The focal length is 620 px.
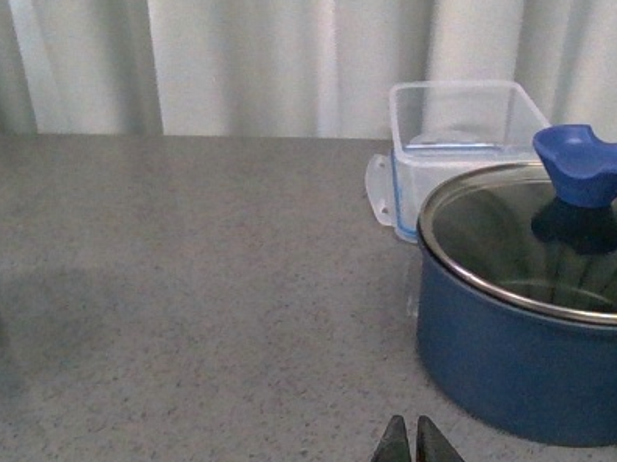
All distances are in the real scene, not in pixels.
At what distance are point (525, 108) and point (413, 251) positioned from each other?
204 millimetres

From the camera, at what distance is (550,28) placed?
659 mm

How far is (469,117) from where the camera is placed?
67.2cm

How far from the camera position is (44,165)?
668mm

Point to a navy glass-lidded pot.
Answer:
[577,327]

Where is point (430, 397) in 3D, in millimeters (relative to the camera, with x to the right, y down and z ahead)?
(69, 94, 339)

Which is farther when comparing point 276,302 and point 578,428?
point 276,302

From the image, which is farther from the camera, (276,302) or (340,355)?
(276,302)

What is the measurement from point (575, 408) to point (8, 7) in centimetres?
67.5

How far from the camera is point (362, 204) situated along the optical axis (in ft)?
1.844

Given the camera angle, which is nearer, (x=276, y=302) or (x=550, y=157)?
(x=550, y=157)

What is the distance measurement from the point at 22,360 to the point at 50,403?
50 millimetres

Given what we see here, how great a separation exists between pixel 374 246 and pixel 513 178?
5.76 inches

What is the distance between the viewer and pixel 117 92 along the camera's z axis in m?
0.727

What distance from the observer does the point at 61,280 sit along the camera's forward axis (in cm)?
46.4

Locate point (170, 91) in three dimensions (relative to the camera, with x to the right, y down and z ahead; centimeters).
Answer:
(-15.1, -15.3, 71.3)

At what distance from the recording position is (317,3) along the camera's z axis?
0.658 metres

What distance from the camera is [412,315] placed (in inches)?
16.13
